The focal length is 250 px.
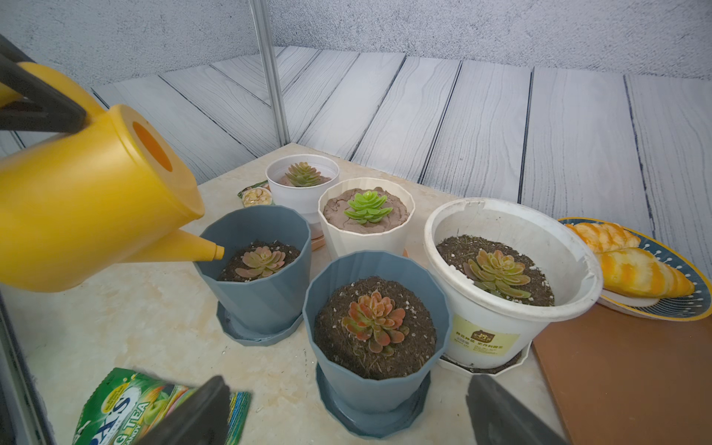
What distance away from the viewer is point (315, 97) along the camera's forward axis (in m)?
0.740

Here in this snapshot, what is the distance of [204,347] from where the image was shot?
13.27 inches

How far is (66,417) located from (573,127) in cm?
82.1

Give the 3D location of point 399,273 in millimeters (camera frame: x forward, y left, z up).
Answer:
(287, -56, -39)

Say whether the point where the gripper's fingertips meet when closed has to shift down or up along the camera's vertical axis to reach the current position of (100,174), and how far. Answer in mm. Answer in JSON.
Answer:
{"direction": "up", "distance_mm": 90}

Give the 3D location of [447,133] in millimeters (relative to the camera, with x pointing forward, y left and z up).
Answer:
(568, -221, 220)

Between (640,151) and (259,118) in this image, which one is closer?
(640,151)

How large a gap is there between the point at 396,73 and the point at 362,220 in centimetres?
42.0

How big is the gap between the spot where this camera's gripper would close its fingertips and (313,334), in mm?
144

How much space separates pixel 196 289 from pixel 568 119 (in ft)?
2.262

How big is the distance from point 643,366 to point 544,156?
0.338m

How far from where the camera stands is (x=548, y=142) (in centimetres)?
46.5

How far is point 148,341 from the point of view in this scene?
0.345 m

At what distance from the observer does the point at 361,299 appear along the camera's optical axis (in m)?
0.272

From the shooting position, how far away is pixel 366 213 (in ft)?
1.131

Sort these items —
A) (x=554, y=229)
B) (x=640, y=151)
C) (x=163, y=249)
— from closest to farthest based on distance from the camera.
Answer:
(x=163, y=249) < (x=554, y=229) < (x=640, y=151)

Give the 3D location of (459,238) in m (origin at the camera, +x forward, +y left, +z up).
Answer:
(0.330, -0.144, -0.002)

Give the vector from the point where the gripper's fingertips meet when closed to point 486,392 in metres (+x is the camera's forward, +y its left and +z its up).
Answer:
(-0.013, -0.044, 0.003)

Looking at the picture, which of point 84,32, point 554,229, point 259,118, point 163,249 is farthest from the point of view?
point 259,118

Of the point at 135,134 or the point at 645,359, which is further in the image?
the point at 645,359

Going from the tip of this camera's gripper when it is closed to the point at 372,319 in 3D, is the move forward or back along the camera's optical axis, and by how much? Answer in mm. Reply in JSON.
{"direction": "forward", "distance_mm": 153}

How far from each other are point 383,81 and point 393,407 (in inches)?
24.70

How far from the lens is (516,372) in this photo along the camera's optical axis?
1.002 feet

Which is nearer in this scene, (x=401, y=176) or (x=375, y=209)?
(x=375, y=209)

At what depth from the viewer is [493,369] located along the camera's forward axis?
298mm

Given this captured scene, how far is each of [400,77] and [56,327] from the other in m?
0.754

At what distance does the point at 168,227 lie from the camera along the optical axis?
20.6 centimetres
